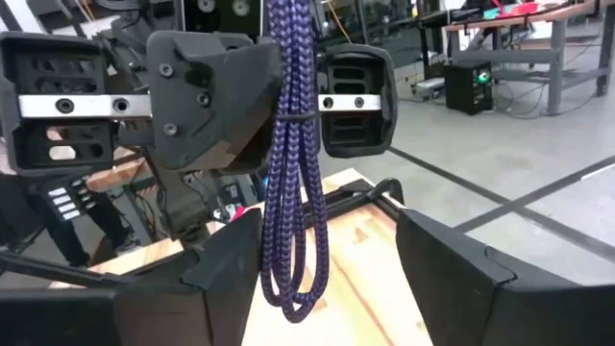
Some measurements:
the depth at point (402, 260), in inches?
Close to 4.0 in.
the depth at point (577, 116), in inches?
Close to 101.1 in.
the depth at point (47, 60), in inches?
Close to 5.2 in.
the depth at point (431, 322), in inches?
Close to 3.3 in.
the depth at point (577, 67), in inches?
Close to 118.7 in.
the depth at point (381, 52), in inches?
Close to 7.0 in.
